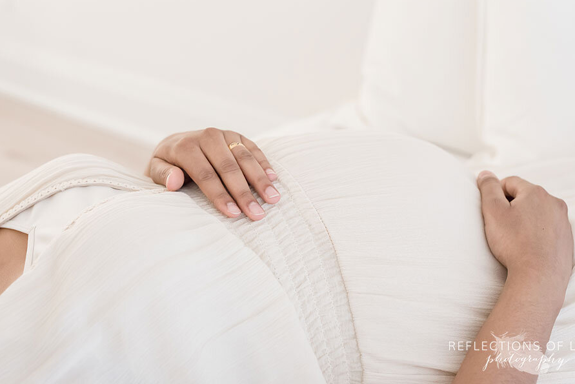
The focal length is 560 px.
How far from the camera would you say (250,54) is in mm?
2202

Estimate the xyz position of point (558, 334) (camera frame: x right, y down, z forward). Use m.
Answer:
(0.34, 0.18, 0.69)

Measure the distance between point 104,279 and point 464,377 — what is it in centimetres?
40

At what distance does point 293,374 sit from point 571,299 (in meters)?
0.40

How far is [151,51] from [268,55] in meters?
0.67

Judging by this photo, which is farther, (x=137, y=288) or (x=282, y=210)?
(x=282, y=210)

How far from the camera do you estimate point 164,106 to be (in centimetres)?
257

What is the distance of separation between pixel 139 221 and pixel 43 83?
8.97 feet

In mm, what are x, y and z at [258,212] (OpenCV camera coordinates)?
(-36, 25, 700)

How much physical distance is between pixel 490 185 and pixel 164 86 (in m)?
1.96

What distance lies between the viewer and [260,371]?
0.57 m

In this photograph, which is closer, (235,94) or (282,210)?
(282,210)

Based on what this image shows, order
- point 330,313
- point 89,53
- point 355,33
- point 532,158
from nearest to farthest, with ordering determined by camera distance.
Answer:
point 330,313 < point 532,158 < point 355,33 < point 89,53

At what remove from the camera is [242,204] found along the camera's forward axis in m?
0.71

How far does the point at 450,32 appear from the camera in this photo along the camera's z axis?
1270 mm

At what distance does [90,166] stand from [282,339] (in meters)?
0.36

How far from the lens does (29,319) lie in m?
0.54

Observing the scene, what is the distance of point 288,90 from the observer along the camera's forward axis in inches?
84.8

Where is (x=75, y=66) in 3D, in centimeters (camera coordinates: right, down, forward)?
(-108, -64, 287)

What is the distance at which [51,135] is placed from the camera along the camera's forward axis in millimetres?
2588

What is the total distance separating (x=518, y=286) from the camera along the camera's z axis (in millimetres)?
692

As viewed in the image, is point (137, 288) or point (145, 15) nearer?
point (137, 288)

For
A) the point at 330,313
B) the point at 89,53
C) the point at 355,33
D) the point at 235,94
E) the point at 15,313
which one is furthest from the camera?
the point at 89,53
